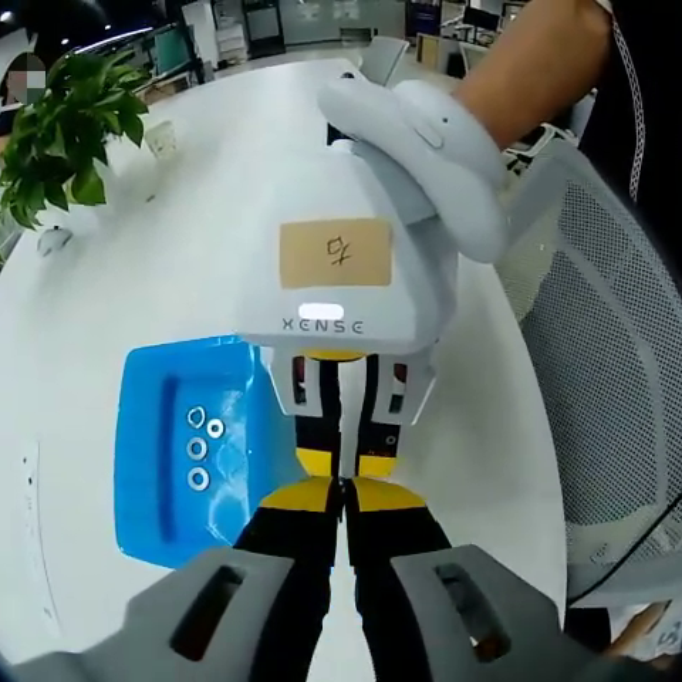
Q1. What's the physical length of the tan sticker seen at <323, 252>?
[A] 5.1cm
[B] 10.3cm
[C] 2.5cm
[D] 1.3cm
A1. C

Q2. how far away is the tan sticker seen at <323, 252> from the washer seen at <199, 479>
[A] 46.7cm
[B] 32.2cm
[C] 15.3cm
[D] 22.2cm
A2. D

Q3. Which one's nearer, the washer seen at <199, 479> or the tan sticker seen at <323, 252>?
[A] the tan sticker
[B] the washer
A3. A

